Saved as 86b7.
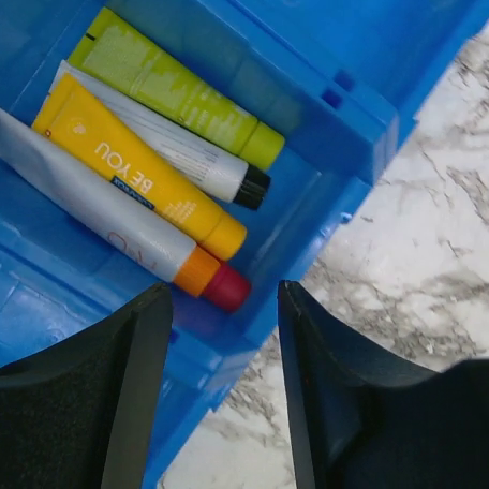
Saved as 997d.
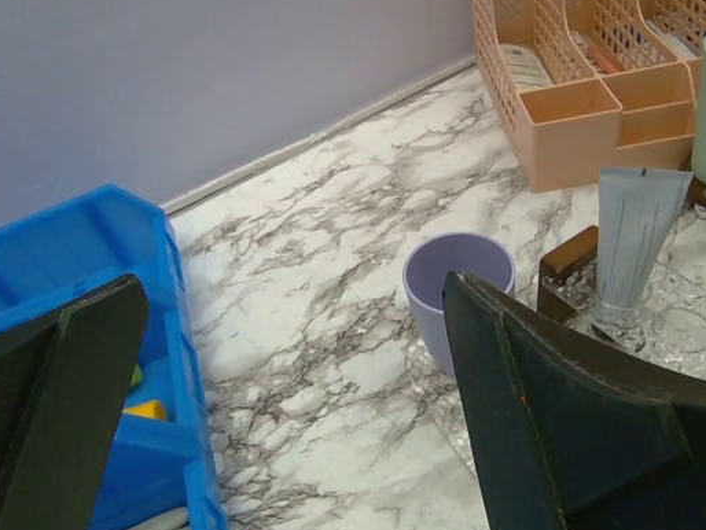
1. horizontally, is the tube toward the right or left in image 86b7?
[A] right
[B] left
[B] left
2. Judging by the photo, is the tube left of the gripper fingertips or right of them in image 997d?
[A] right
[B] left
[A] right
